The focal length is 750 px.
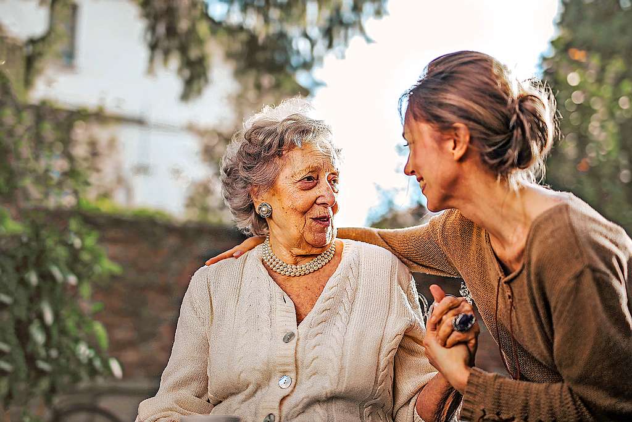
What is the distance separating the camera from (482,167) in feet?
6.49

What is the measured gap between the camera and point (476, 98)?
1.92 metres

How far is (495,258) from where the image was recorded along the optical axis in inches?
82.3

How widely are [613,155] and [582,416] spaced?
3.88 meters

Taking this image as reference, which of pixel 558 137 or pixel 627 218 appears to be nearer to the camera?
pixel 558 137

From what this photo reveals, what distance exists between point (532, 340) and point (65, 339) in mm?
3598

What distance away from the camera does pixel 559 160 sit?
5.41 m

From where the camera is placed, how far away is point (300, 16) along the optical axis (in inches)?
227

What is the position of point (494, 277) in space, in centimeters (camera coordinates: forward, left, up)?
(210, -50, -19)

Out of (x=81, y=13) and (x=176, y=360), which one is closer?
(x=176, y=360)

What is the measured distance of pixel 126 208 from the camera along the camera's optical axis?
8.93 metres

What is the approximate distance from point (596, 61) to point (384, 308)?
379cm

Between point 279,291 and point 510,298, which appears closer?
point 510,298

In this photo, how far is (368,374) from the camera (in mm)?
2359

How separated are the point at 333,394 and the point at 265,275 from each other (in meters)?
0.49

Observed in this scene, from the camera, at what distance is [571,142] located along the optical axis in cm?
541

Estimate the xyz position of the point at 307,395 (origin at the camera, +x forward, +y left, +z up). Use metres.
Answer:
(2.35, 0.03, -0.57)

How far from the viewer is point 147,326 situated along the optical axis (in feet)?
25.6

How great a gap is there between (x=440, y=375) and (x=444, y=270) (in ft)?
1.24

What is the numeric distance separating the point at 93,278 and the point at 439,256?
308 cm

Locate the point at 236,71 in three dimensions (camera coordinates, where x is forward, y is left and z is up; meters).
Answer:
(6.71, 0.71, 1.24)

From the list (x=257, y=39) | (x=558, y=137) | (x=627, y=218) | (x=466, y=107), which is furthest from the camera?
(x=257, y=39)

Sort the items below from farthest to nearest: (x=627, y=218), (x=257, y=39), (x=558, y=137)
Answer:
(x=257, y=39), (x=627, y=218), (x=558, y=137)
